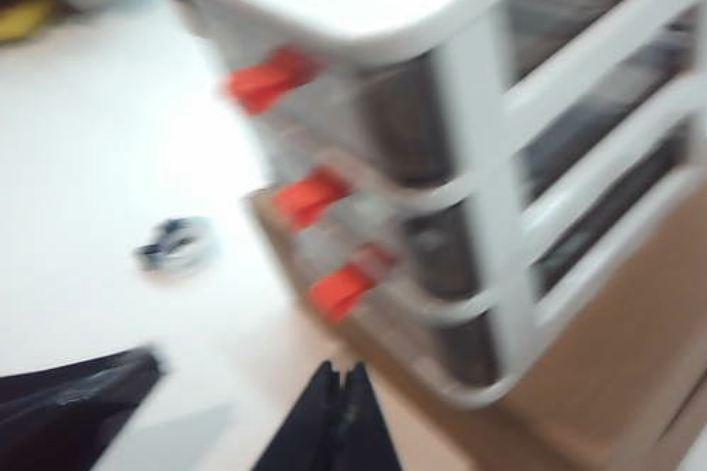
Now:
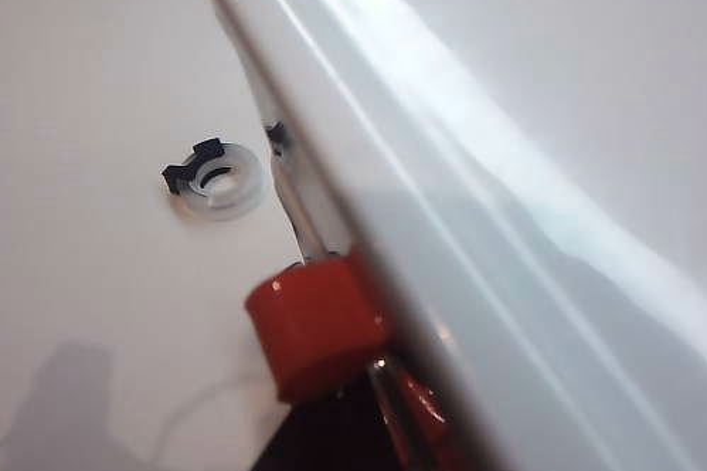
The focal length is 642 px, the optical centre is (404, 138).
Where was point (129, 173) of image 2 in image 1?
[108, 267]
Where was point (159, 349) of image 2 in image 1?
[168, 372]
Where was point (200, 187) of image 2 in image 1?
[172, 254]
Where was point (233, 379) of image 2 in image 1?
[233, 369]
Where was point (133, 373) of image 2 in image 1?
[152, 395]
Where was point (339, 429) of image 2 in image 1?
on the gripper
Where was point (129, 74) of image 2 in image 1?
[86, 201]
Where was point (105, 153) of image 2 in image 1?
[83, 261]
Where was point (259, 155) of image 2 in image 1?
[211, 220]
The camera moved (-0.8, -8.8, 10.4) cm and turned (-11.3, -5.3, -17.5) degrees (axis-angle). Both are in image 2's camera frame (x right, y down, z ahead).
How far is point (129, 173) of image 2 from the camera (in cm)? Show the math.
Match in image 1: (108, 267)
Lens distortion: small
With the camera's turn undone = (108, 267) rotated by (11.3, 5.3, 17.5) degrees = (173, 57)
Disparity in y = 57 - 173 = -116 px
Pixels from centre = 57 - 138 = -81 px
Depth = (focal length · move down - pixels from centre · move ahead) / disparity = (642 · (-8.8) - (-81) · 10.4) / (-116) = (-5649.6 - (-842.4)) / (-116) = -4807.2 / (-116) = 41.4 cm
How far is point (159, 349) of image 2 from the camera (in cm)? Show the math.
Match in image 1: (168, 372)
Lens distortion: small
With the camera's turn undone = (168, 372) rotated by (11.3, 5.3, 17.5) degrees = (204, 167)
Disparity in y = 167 - 349 = -182 px
Pixels from centre = 167 - 138 = 29 px
Depth = (focal length · move down - pixels from centre · move ahead) / disparity = (642 · (-8.8) - 29 · 10.4) / (-182) = (-5649.6 - 301.6) / (-182) = -5951.2 / (-182) = 32.7 cm
